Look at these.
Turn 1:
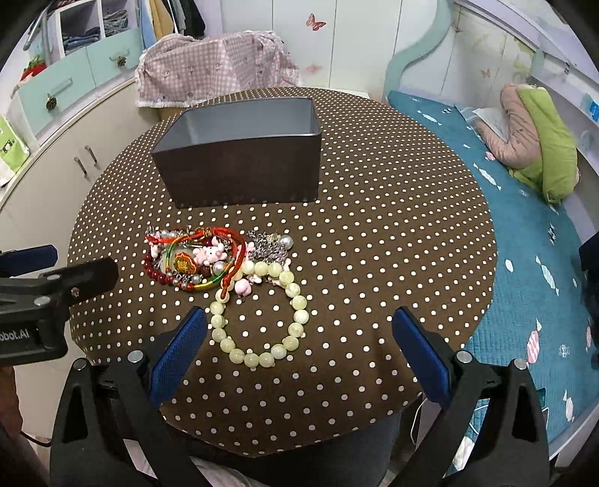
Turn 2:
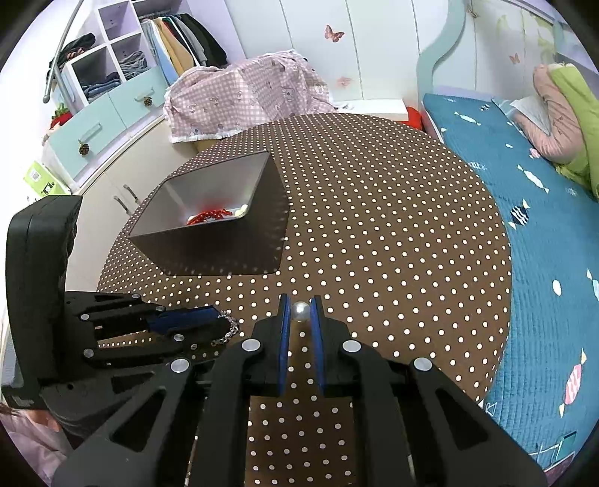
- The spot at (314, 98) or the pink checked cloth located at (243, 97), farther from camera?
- the spot at (314, 98)
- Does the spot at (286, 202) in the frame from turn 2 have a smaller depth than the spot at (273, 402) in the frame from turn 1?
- nope
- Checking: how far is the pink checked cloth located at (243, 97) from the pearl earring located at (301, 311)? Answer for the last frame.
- 92.6 cm
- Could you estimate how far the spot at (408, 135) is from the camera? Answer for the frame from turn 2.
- 29.1 cm
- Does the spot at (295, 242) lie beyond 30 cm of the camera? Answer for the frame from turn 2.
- nope
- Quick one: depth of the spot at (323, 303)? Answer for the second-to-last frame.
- 15.3 cm
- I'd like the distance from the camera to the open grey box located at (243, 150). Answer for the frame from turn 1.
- 16.1 cm
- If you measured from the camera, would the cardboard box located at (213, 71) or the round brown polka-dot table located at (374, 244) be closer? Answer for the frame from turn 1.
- the round brown polka-dot table
